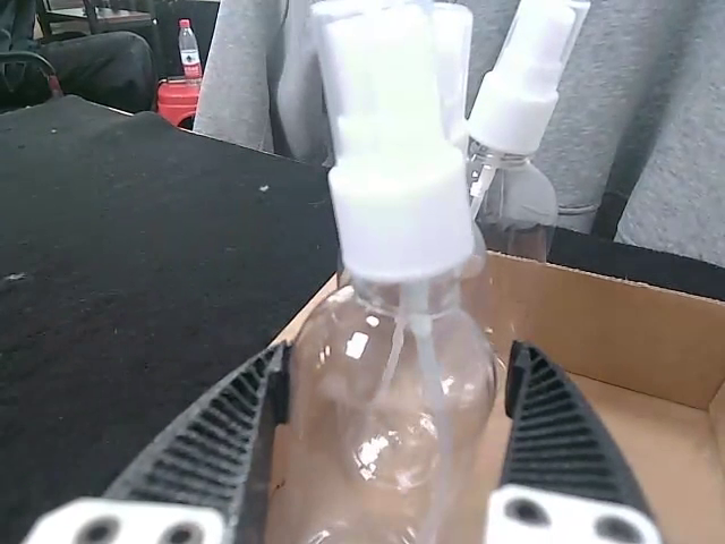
Q: What's the range from the camera to pixel (337,26)? Measure in cm.
A: 8.2 cm.
Q: What's the range from the camera to pixel (384,484)? Measure in cm.
A: 11.5 cm.
Q: What's the range from the camera to pixel (287,202)? Measure in cm.
A: 34.4 cm.
